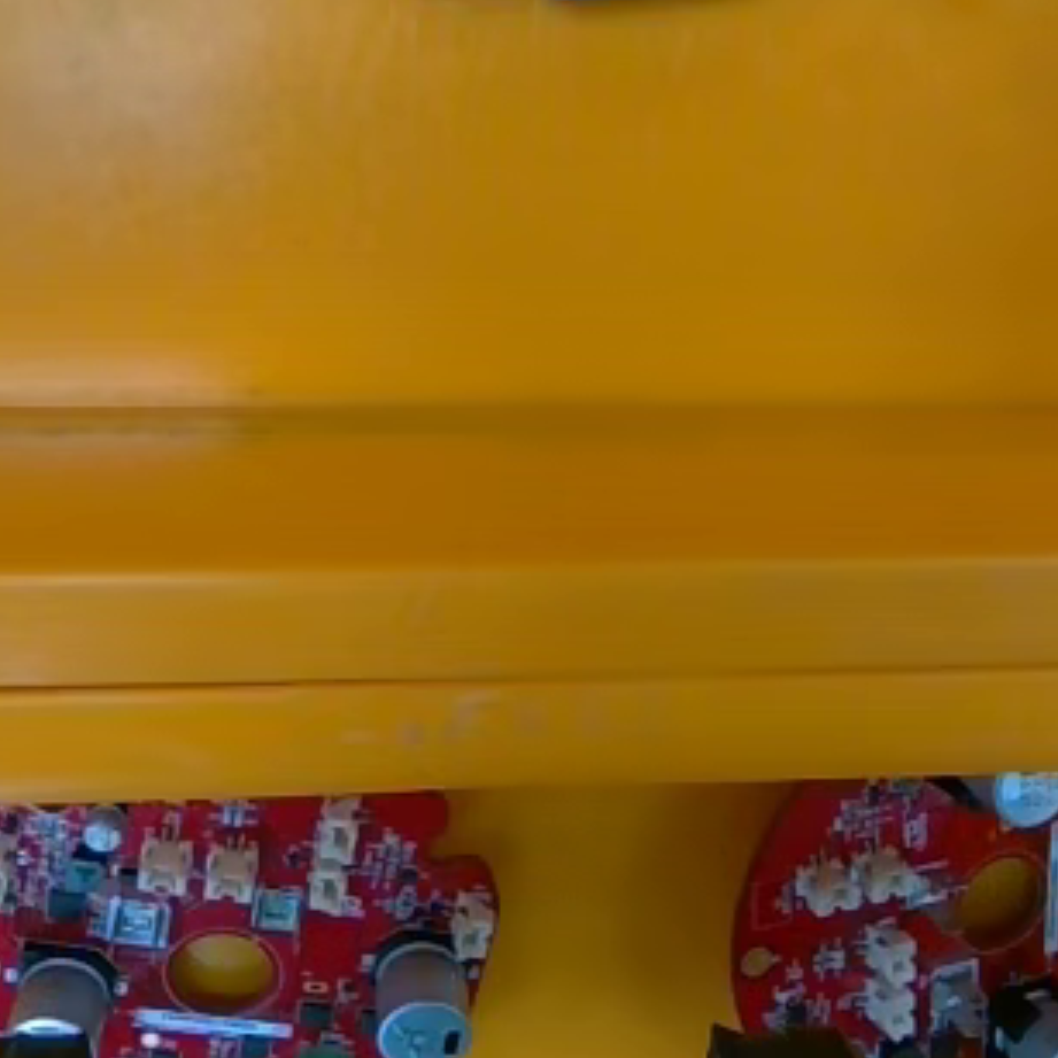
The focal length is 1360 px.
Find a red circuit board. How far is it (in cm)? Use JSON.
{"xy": [873, 918], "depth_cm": 24.0}
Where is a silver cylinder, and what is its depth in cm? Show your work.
Pixel: (418, 1001)
Endpoints: (377, 1008), (466, 1008)
Apparent span = 466 - 377 = 89 px
Actual span: about 1.5 cm
Distance from the camera = focal length * actual span / apparent span = 1360 * 1.5 / 89 = 22.9 cm
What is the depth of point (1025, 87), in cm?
22.0
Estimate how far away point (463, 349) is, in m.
0.223
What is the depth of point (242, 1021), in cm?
24.5
